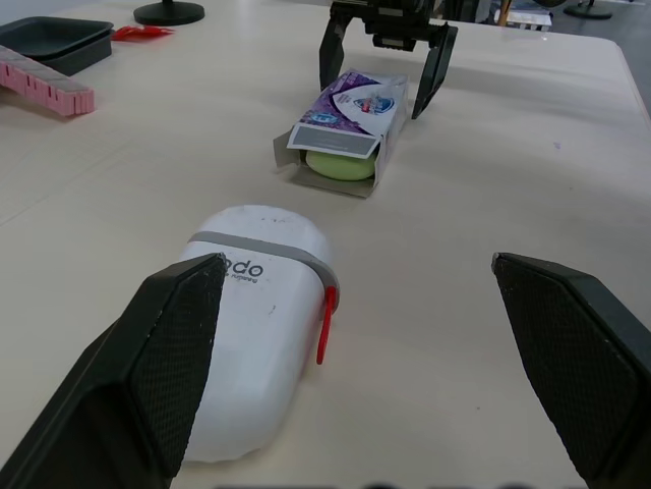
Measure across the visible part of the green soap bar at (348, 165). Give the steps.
True span ≈ 4.6 cm
Edge pixels: (308, 164), (373, 167)
Apparent span = √((373 − 308)² + (167 − 164)²) = 65 px
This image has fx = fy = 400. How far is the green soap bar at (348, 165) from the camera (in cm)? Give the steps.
Distance from the camera = focal length × true span ÷ apparent span = 400 × 4.6 ÷ 65 = 28.3 cm
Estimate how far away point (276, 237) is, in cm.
18.3
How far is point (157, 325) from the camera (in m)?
0.064
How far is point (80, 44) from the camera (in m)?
0.413
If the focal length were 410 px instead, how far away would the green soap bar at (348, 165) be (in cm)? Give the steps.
Distance from the camera = focal length × true span ÷ apparent span = 410 × 4.6 ÷ 65 = 29.0 cm
